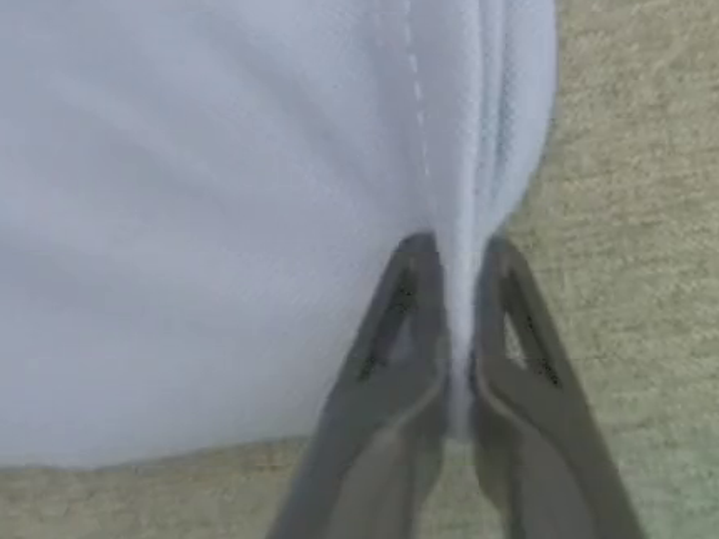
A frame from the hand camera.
The 3D distance between the surface at (364, 244) and the stitched hem seen at (441, 4) comes to 1.2 inches.
The surface at (651, 356) and the surface at (279, 129) are 2.2 inches apart.
From the lens, the stitched hem seen at (441, 4) is about 3.9 inches away.
Seen from the camera, the surface at (706, 159) lies at a depth of 3.8 inches.
Going straight from the surface at (174, 418) to the surface at (706, 159) covers 3.0 inches.
